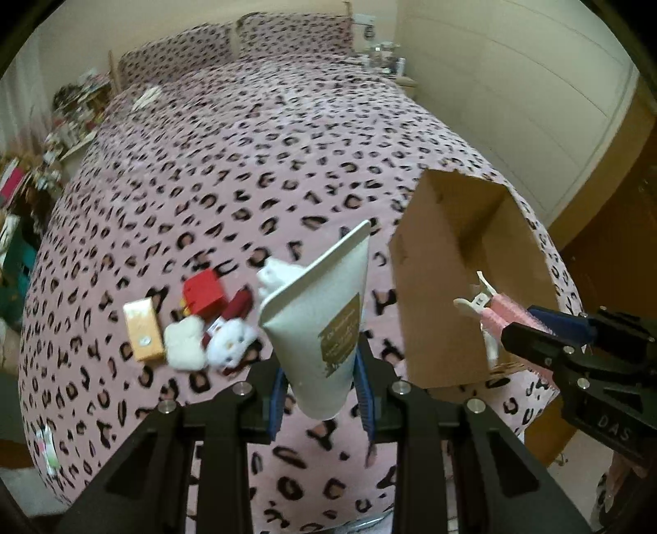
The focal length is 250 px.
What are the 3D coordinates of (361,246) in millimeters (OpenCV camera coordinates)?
(12, -8, 75)

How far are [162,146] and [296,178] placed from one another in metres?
0.473

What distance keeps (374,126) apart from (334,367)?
70.4 centimetres

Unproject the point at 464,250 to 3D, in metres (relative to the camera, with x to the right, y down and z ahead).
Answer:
(0.242, -0.041, 0.381)

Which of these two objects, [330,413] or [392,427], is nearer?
[392,427]

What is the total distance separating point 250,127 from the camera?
579 millimetres

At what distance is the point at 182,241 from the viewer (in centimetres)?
38.7

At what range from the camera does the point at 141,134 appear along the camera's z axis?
635 mm

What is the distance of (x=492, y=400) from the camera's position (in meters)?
0.286

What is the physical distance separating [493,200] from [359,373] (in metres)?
0.329

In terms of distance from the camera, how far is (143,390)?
0.902 feet

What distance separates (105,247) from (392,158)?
65.1 centimetres

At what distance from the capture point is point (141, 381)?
0.281 m

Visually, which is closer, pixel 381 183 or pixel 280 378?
pixel 280 378

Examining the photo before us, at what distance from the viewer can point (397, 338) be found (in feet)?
1.107

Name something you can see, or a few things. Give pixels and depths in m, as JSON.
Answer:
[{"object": "pink leopard-print cover", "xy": [267, 156], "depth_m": 0.506}, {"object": "orange box", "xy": [141, 328], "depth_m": 0.277}, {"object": "red box", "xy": [203, 289], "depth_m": 0.314}, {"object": "gold label", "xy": [341, 335], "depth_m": 0.076}, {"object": "box wall", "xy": [435, 296], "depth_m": 0.249}]

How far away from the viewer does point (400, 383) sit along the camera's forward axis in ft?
0.262

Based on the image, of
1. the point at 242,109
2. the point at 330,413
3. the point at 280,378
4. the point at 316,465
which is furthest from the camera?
the point at 242,109
